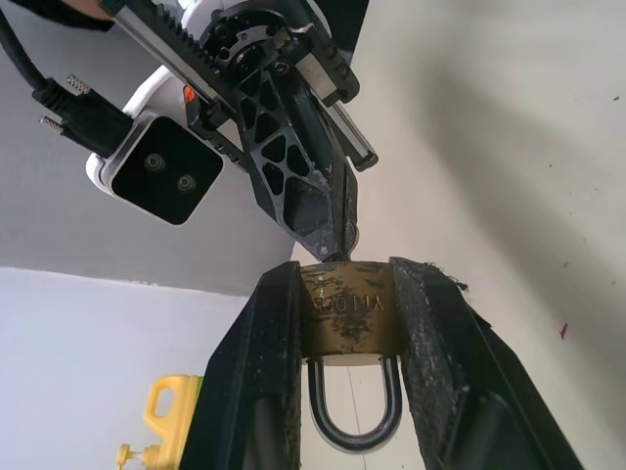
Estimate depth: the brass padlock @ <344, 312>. 0.086 meters
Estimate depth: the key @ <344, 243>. 0.104 meters
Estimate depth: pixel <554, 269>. 0.164 meters
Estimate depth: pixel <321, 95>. 0.137 meters
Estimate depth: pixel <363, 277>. 0.088 meters
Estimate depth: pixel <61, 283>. 0.803 meters
